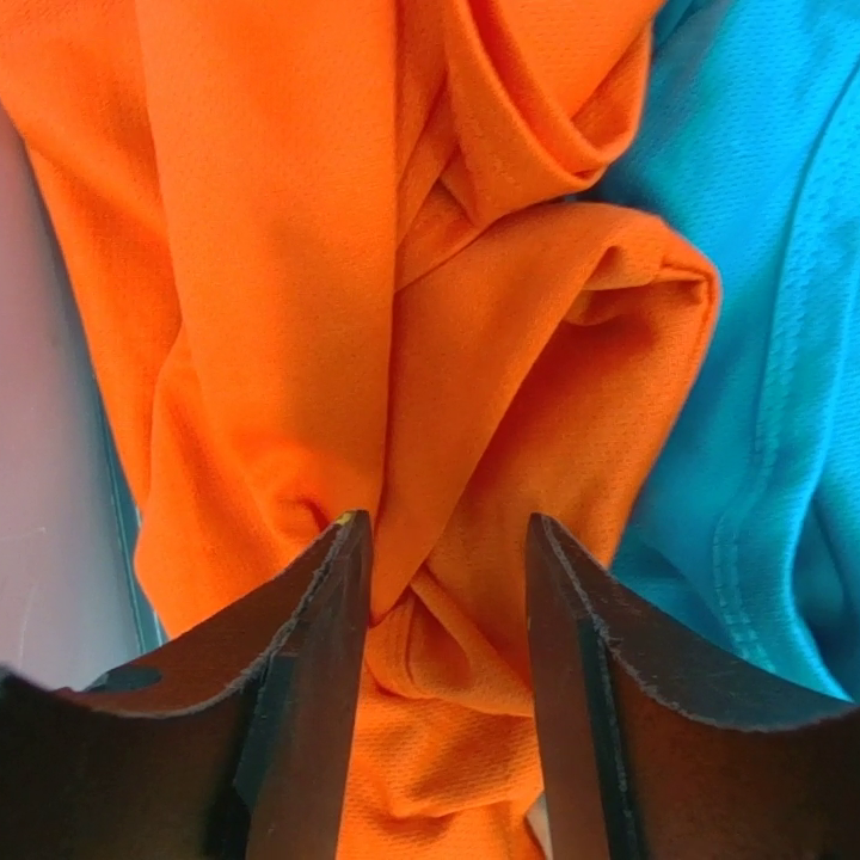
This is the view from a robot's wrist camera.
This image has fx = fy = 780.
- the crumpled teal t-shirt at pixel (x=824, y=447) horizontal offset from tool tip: Right: 0.067 meters
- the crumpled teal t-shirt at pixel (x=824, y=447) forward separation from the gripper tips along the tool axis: 0.007 meters
